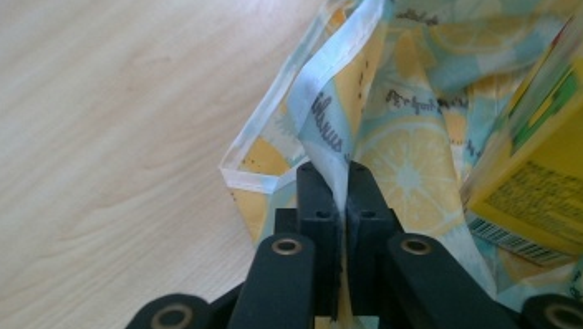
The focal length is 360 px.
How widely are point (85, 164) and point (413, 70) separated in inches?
7.14

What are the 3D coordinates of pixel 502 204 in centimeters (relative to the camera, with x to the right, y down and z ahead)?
(7.4, 1.4, 12.5)

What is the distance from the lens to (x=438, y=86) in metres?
0.180

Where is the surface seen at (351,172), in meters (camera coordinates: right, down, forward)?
(0.017, 0.002, 0.099)

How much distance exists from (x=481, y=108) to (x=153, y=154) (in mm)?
173

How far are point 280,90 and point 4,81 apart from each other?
0.184 m

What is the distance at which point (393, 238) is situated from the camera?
0.243ft

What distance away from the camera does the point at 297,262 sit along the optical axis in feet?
0.222

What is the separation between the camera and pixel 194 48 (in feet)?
0.739

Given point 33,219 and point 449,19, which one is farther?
point 33,219

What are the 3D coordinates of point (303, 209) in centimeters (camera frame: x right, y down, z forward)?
(0.3, 1.0, 8.4)

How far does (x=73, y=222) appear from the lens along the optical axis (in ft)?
0.611

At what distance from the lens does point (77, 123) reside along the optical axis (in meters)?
0.212

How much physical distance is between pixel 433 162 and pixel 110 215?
159 mm

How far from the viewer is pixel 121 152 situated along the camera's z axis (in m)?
0.200

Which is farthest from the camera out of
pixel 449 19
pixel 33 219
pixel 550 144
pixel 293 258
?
pixel 33 219

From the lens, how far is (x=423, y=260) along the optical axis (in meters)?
0.067

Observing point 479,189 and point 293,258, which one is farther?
point 479,189

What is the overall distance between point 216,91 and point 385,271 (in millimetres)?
163

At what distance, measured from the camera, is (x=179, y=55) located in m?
0.224

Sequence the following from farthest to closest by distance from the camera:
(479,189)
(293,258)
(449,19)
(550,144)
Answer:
1. (449,19)
2. (479,189)
3. (550,144)
4. (293,258)

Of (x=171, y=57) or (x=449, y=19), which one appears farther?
(x=171, y=57)

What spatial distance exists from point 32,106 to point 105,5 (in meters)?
0.086
